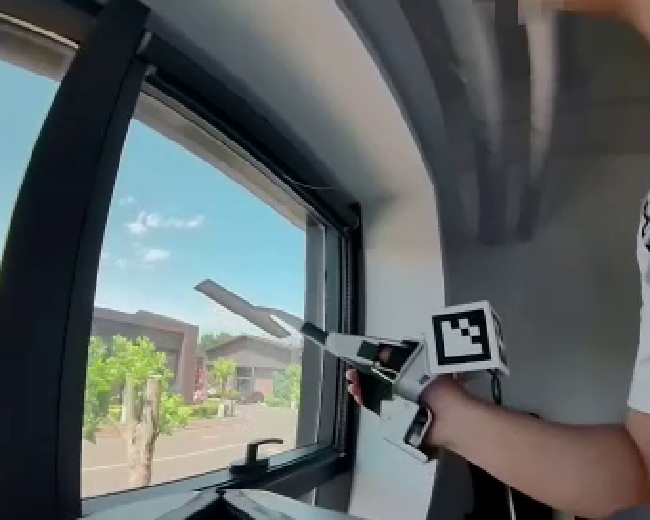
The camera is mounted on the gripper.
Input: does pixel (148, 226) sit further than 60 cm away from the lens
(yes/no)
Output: no
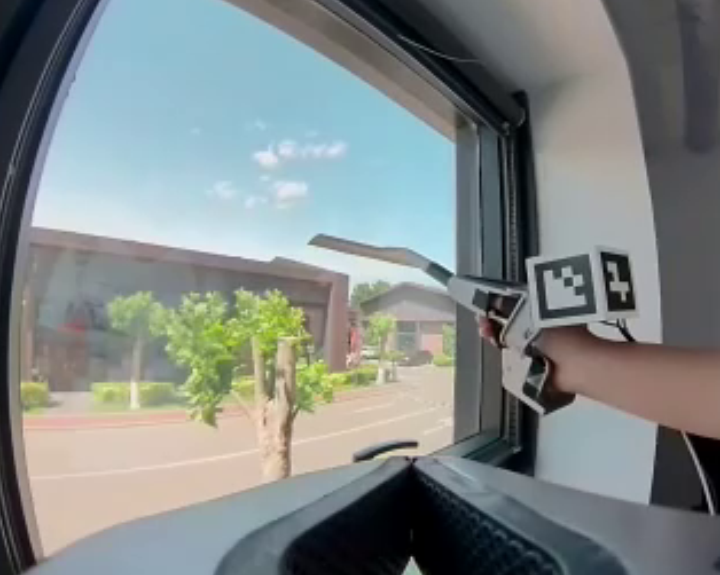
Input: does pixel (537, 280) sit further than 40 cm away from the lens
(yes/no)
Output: no
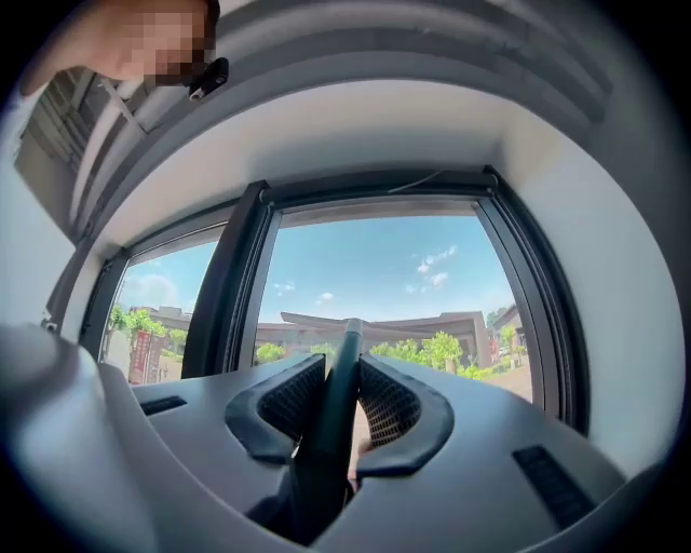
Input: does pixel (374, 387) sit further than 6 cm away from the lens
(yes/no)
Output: yes
